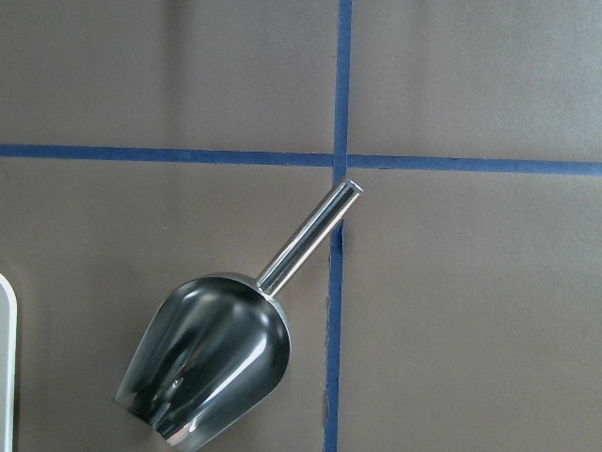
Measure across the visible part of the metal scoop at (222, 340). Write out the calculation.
Real size ≈ 22.8 cm
Endpoints: (153, 427), (350, 180)
Size in the image = √((350 - 153)² + (427 - 180)²) = 316 px
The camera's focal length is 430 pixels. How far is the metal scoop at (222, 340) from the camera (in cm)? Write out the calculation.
Distance from the camera = focal length · real size / size in the image = 430 · 22.8 / 316 = 31.0 cm
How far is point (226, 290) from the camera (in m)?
0.30
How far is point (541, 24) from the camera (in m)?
0.35
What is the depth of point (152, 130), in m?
0.34
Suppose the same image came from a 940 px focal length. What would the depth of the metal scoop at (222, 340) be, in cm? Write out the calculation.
Distance from the camera = focal length · real size / size in the image = 940 · 22.8 / 316 = 67.8 cm
